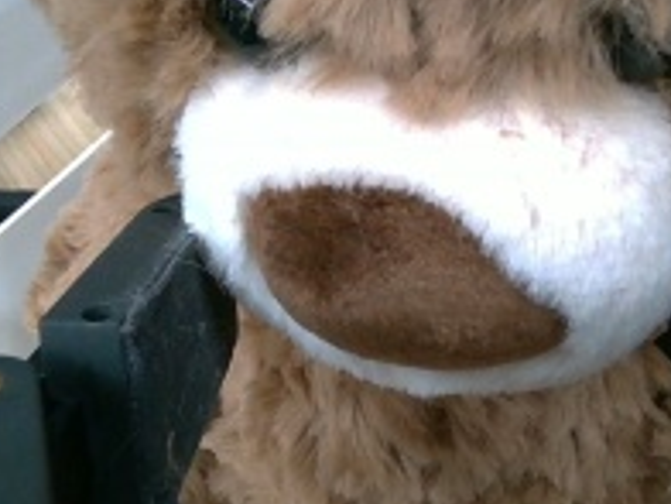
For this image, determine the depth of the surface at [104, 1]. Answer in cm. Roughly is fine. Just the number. 8
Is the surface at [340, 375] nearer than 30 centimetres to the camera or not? yes
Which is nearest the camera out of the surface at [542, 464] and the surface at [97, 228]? surface at [542, 464]
